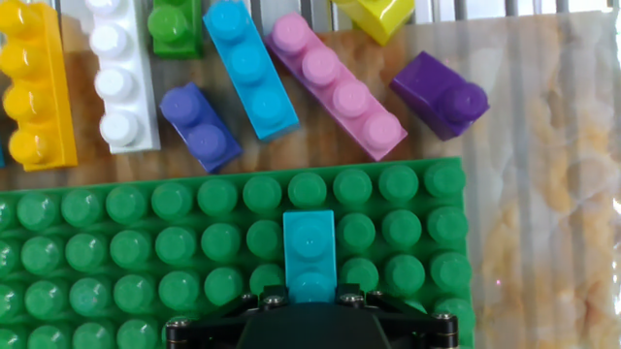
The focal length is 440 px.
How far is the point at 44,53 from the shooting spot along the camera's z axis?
1.081 feet

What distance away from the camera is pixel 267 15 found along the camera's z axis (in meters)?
0.35

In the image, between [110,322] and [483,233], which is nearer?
[110,322]

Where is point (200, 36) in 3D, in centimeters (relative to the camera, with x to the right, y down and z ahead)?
(-8.8, -11.2, 34.0)

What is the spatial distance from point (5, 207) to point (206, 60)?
17.3 centimetres

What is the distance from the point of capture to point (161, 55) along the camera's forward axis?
1.104 ft

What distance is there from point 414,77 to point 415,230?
136 millimetres

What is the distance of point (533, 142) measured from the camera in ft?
1.13

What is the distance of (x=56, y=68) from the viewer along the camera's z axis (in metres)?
0.34

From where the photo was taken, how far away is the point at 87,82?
34.9cm

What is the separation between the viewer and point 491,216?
343mm

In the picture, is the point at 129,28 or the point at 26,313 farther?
the point at 129,28

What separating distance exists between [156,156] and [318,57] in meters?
0.15

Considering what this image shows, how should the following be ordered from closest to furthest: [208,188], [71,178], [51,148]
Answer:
[208,188] < [51,148] < [71,178]

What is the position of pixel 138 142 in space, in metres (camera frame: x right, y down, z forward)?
(-0.129, -0.028, 0.323)

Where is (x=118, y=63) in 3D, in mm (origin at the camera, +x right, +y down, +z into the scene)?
(-143, -86, 322)

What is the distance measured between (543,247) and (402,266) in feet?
0.58

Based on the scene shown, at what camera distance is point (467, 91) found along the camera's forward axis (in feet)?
0.95

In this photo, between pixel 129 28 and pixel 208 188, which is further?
pixel 129 28

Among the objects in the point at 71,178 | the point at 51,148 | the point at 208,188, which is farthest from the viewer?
the point at 71,178

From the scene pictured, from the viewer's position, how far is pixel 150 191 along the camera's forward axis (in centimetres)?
28.4

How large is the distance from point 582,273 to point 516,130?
12.3 centimetres

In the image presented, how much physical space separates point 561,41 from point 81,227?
1.232 feet
